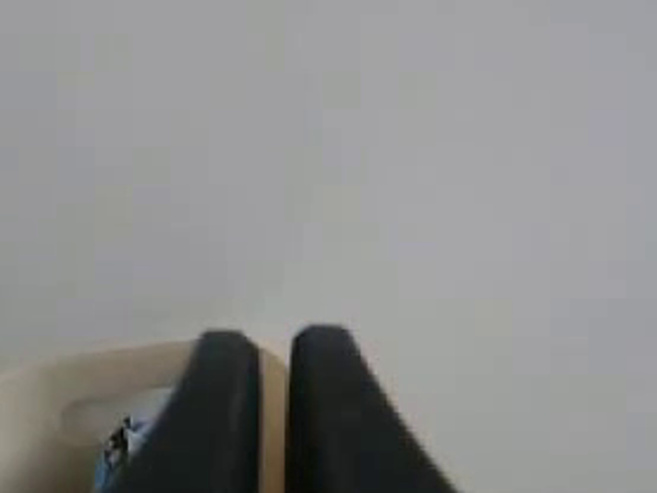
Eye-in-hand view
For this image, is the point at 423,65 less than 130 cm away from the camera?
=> Yes.
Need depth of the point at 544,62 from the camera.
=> 56.7 cm.
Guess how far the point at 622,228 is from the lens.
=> 61.3 cm.
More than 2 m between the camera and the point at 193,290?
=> No.
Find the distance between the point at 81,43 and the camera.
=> 55.2 cm.
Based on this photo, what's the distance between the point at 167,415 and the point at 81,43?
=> 47.8 cm.
